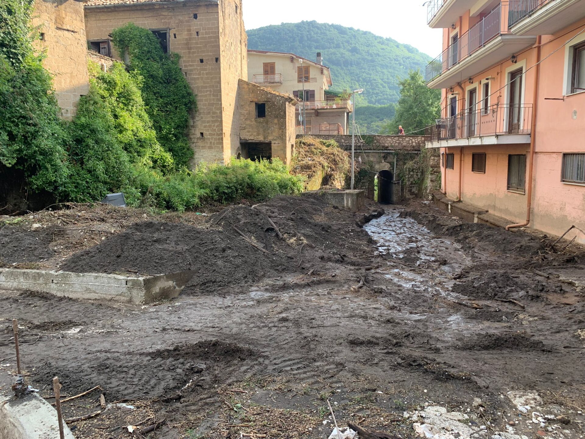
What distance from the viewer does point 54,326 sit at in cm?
641

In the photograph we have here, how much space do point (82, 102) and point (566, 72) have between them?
15845 millimetres

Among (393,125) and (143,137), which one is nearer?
(143,137)

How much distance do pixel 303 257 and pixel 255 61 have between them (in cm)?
3752

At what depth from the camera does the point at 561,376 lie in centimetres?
475

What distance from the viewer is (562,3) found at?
9.52 m

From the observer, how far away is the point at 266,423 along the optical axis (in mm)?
3936

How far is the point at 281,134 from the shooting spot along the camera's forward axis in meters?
25.3

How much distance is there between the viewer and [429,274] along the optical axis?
34.7 ft

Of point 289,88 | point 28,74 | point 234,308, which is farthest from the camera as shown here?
point 289,88

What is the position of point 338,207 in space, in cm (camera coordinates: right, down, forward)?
(251, -67, 2239)

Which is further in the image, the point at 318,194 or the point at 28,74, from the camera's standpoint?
the point at 318,194

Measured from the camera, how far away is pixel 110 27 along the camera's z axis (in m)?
21.5

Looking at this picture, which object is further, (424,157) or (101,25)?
(424,157)

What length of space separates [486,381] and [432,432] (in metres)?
1.23

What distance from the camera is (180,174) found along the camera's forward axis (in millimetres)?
19781

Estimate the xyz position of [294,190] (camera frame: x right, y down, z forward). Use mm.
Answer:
(89, -1564, 22016)

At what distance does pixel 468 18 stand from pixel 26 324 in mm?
20454

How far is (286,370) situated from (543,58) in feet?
40.1

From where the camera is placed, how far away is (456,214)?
19.4 m

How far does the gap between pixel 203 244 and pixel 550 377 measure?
7275mm

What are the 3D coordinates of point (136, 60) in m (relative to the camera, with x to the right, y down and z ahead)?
(-7.74, -7.87, 20.48)

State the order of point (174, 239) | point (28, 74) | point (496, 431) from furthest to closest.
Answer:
point (28, 74) > point (174, 239) > point (496, 431)
